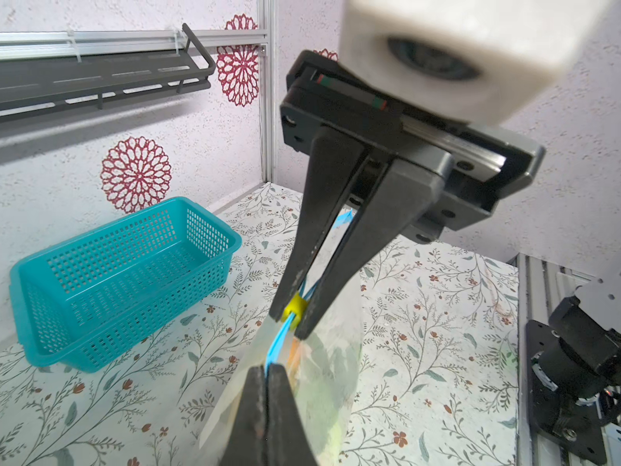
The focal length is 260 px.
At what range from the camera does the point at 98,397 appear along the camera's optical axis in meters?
0.345

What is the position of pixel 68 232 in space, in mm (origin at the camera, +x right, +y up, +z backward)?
(-489, 0, -452)

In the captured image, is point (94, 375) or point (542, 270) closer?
point (94, 375)

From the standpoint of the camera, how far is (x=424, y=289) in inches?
23.33

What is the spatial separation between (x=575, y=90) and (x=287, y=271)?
0.693 metres

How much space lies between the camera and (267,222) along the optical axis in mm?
737

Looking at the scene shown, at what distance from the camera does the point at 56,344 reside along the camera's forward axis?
339mm

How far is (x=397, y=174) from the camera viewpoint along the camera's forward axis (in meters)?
0.102

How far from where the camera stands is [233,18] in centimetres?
63.9

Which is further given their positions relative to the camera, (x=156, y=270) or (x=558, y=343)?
(x=156, y=270)

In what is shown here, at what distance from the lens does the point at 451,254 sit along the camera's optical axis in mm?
694

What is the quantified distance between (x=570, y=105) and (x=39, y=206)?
0.988m

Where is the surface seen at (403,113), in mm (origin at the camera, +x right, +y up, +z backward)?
(36, 45, -111)

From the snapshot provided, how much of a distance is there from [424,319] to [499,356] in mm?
114

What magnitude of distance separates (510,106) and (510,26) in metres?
0.016

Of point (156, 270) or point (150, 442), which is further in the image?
point (156, 270)

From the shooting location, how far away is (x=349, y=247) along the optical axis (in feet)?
0.356
